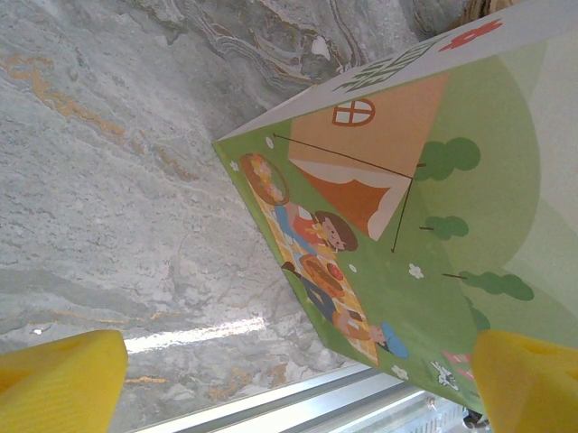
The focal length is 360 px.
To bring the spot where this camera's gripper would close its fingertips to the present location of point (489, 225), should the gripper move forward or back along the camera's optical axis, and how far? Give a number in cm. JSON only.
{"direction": "forward", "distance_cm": 2.7}

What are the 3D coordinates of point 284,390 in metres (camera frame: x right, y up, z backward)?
(-0.007, -0.148, -0.301)

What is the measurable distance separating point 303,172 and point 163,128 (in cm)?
10.6

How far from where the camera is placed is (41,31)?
0.189 m

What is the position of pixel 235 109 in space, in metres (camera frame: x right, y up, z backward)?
(-0.043, 0.079, -0.261)

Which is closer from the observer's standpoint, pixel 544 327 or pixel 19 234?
pixel 544 327

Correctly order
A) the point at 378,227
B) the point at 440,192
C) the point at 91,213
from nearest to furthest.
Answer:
the point at 440,192 < the point at 378,227 < the point at 91,213

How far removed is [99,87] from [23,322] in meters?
0.138

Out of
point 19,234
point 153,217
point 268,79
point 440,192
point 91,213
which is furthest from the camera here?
point 268,79

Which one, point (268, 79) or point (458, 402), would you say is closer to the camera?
point (458, 402)

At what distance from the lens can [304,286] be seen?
281 millimetres

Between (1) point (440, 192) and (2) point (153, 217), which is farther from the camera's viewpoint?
(2) point (153, 217)

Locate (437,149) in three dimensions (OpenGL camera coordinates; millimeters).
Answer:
(49, 23, -120)

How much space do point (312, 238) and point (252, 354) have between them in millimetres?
120

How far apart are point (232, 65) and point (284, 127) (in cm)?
11.3

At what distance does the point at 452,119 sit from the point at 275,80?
7.77 inches

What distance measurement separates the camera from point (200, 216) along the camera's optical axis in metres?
0.248

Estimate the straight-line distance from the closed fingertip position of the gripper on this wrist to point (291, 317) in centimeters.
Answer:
21.4

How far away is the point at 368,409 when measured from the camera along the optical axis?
36.9 cm

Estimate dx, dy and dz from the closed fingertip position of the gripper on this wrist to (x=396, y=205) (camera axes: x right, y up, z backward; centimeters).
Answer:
(4.2, 4.0, -5.5)

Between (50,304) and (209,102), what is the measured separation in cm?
15.9

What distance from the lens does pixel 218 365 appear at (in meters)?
0.262

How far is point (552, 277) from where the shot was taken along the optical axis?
0.115 metres

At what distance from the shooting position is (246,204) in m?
0.268

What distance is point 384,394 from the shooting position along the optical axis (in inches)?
15.16

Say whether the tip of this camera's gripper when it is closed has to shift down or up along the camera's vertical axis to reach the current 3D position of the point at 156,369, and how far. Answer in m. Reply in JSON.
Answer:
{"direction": "down", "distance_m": 0.067}

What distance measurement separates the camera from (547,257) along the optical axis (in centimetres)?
11.2
